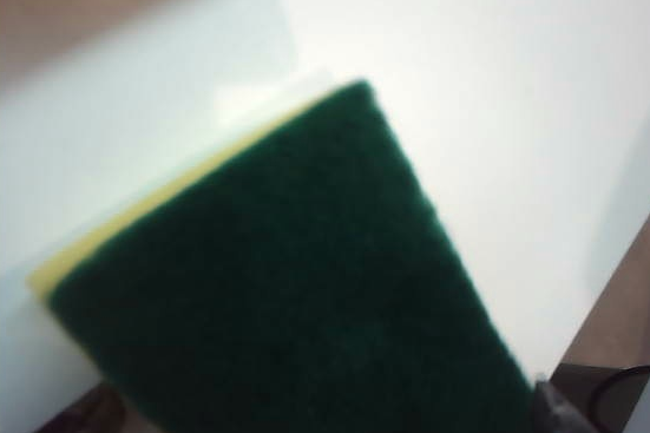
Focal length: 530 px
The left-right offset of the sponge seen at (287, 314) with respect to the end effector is 1 centimetre left.
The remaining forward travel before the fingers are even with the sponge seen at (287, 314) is 3 centimetres.
